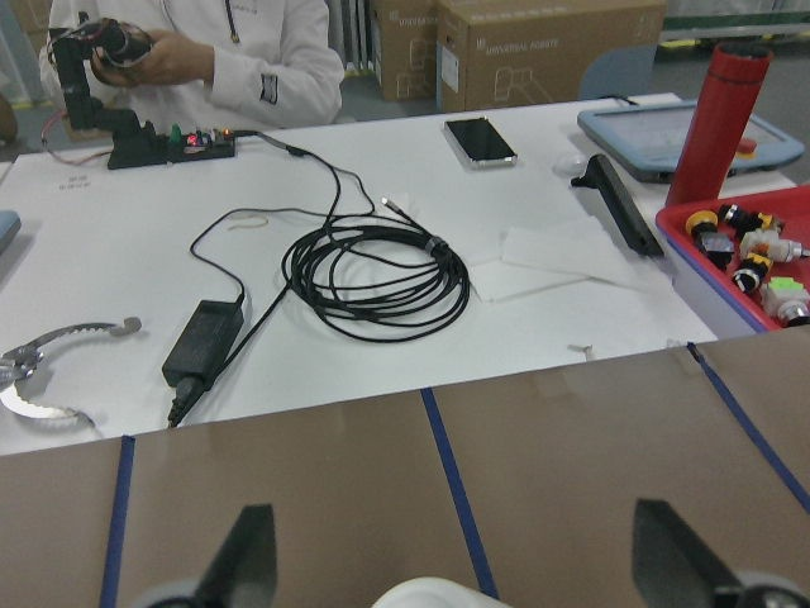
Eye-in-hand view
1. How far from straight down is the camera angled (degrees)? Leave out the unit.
48
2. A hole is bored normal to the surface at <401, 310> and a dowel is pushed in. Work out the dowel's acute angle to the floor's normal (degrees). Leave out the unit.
11
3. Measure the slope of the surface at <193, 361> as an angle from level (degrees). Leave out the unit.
1
